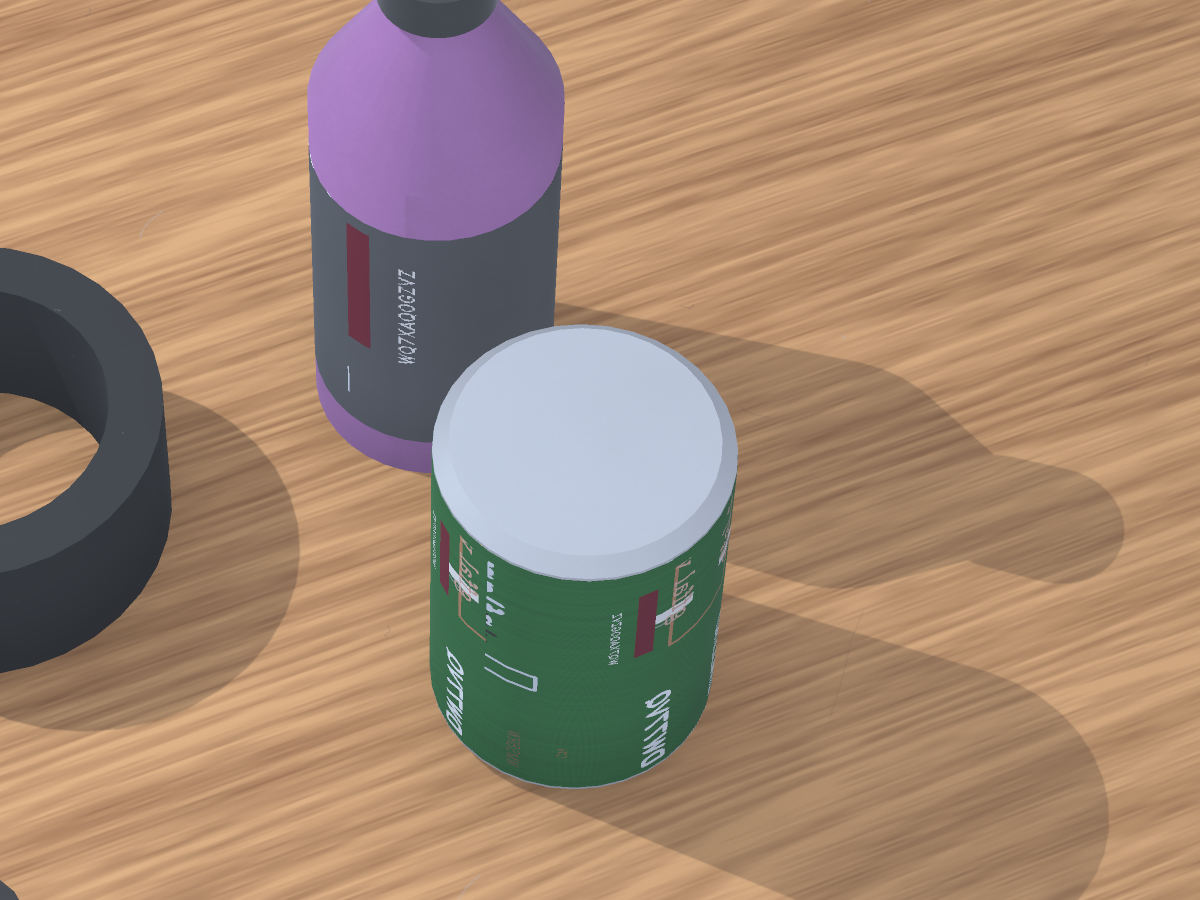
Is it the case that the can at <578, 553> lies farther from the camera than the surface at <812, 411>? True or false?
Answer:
False.
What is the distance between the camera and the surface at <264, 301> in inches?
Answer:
45.2 inches.
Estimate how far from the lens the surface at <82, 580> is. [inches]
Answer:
41.7 inches.
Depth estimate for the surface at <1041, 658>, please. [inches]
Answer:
43.0 inches.
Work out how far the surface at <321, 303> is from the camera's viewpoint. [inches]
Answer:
42.7 inches.
